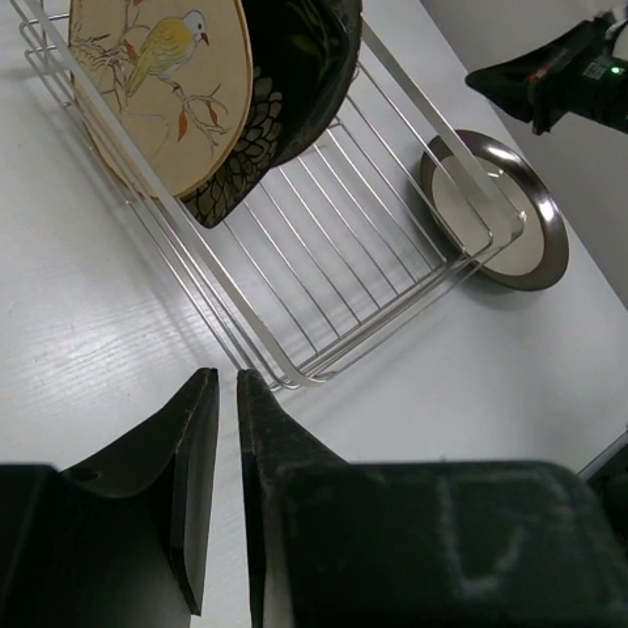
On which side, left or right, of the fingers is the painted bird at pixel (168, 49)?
left

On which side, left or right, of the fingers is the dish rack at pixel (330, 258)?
right

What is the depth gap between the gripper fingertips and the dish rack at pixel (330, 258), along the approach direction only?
292 millimeters

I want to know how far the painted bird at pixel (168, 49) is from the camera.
370 millimeters

